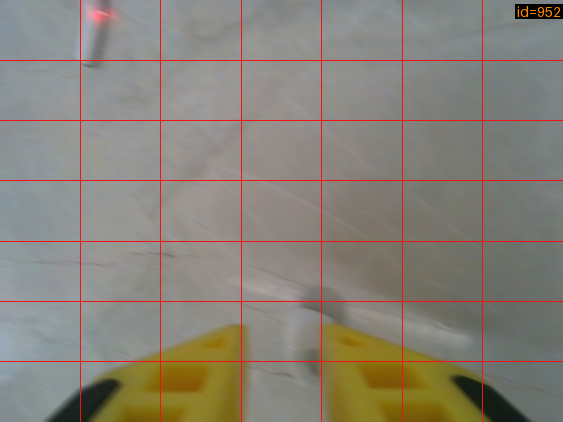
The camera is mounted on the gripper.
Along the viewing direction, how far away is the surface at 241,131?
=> approx. 4.4 inches
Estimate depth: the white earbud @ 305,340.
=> approx. 4.6 inches
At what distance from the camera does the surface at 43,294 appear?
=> approx. 7.7 inches
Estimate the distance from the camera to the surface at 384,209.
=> approx. 3.8 inches
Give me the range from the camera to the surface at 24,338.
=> approx. 8.7 inches
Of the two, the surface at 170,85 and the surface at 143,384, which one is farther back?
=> the surface at 170,85
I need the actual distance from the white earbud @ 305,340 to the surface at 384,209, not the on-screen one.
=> approx. 2.1 inches
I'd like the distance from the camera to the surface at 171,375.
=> approx. 2.8 inches
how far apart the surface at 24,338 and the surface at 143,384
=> approx. 8.5 inches
